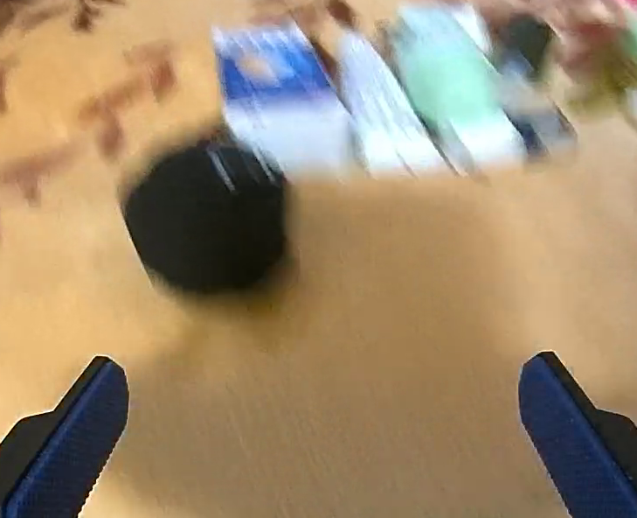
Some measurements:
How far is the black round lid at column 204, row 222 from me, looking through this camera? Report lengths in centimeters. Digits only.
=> 17
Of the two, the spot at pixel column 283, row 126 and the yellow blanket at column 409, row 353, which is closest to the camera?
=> yellow blanket at column 409, row 353
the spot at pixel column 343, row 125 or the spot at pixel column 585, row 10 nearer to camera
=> spot at pixel column 343, row 125
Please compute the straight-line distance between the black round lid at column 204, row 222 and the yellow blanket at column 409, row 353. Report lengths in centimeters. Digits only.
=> 8
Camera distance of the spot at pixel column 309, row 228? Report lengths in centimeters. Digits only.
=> 21
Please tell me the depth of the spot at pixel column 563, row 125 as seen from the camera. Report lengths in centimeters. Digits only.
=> 23
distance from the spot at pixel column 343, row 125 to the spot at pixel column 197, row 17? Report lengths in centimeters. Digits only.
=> 22
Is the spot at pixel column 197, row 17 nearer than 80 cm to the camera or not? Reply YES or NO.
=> YES.
